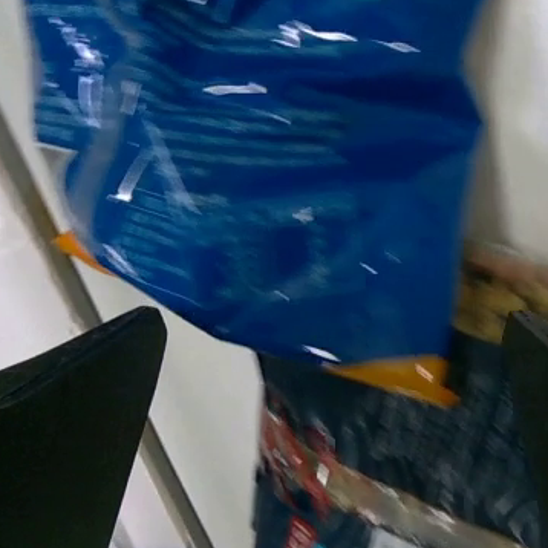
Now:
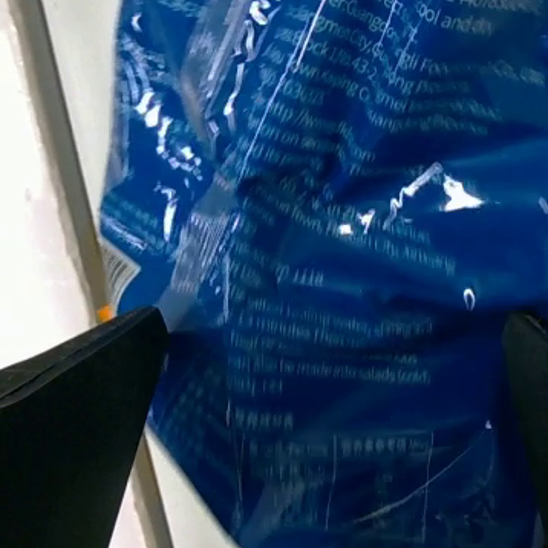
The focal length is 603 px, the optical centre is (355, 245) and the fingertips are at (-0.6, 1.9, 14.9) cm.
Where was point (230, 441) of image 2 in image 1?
[178, 247]
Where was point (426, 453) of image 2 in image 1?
[353, 210]
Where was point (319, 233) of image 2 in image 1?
[217, 53]
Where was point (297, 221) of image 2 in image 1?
[196, 46]
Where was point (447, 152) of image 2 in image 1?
out of view
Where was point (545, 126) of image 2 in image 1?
out of view
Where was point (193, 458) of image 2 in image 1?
[148, 270]
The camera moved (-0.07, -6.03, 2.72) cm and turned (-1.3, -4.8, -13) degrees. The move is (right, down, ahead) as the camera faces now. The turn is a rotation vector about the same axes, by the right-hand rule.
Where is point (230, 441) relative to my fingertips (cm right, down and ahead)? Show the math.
Match in image 1: (178, 247)
Lens distortion: small
Corrected for the turn = (178, 247) rotated by (1.3, 4.8, 13) degrees = (237, 200)
Parallax in y = 200 - 441 = -241 px
Pixels from centre = 200 - 245 = -45 px
Depth = (focal length * move down - pixels from centre * move ahead) / parallax = (603 * (-6.03) - (-45) * 2.72) / (-241) = (-3636.09 - (-122.4)) / (-241) = -3513.69 / (-241) = 14.6 cm
Right of the camera = (x - centre x) * depth / focal length = (230 - 355) * 14.6 / 603 = -3.0 cm
Down from the camera = (y - centre y) * depth / focal length = (441 - 245) * 14.6 / 603 = 4.7 cm
From the fingertips = (right, down, depth) - fingertips = (-3.0, 4.7, 14.6) - (-0.6, 1.9, 14.9) = (-2.4, 2.8, -0.3) cm
Is that point where the fingertips would close? maybe
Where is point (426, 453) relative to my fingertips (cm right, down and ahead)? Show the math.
Match in image 1: (353, 210)
Lens distortion: small
Corrected for the turn = (353, 210) rotated by (1.3, 4.8, 13) degrees = (413, 202)
Parallax in y = 202 - 453 = -251 px
Pixels from centre = 202 - 245 = -43 px
Depth = (focal length * move down - pixels from centre * move ahead) / parallax = (603 * (-6.03) - (-43) * 2.72) / (-251) = (-3636.09 - (-116.96)) / (-251) = -3519.13 / (-251) = 14.0 cm
Right of the camera = (x - centre x) * depth / focal length = (426 - 355) * 14.0 / 603 = 1.6 cm
Down from the camera = (y - centre y) * depth / focal length = (453 - 245) * 14.0 / 603 = 4.8 cm
From the fingertips = (right, down, depth) - fingertips = (1.6, 4.8, 14.0) - (-0.6, 1.9, 14.9) = (2.2, 2.9, -0.9) cm
Is that point where the fingertips would close? maybe
